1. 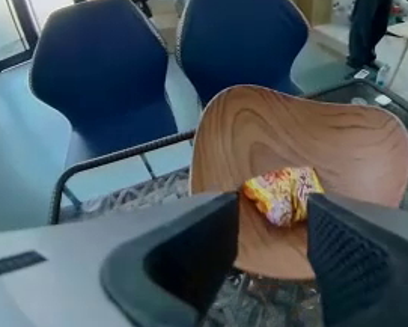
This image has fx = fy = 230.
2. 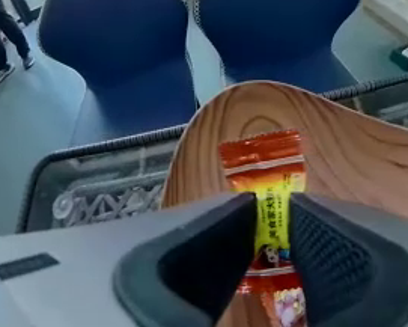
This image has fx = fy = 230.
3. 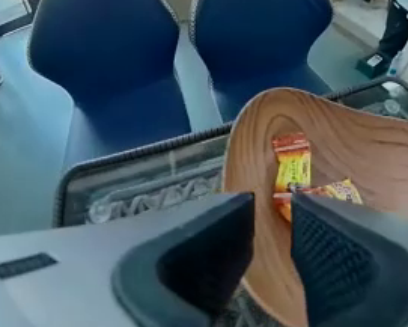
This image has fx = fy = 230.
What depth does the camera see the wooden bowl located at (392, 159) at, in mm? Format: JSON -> {"result_mm": 217}
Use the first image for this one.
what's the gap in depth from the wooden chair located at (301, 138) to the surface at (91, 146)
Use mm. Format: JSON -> {"result_mm": 488}
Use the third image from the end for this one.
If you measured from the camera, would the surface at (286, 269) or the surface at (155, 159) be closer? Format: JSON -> {"result": "surface at (286, 269)"}
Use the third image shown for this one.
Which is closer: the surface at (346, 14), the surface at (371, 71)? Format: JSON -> {"result": "surface at (371, 71)"}
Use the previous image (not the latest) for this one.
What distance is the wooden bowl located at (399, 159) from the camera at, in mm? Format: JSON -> {"result_mm": 152}
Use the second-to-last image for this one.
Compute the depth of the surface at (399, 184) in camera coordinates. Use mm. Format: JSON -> {"result_mm": 155}
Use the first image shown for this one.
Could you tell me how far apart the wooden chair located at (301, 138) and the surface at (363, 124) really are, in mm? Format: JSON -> {"result_mm": 89}
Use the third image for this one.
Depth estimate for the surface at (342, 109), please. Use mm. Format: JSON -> {"result_mm": 240}
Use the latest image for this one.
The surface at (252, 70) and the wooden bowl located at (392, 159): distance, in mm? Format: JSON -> {"result_mm": 554}
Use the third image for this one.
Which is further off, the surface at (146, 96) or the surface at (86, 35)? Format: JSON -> {"result": "surface at (146, 96)"}
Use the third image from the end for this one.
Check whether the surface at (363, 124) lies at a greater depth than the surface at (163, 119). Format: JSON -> {"result": false}
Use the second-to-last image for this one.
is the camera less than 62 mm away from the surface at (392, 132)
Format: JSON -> {"result": false}
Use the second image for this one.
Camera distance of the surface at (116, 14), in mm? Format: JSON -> {"result_mm": 557}
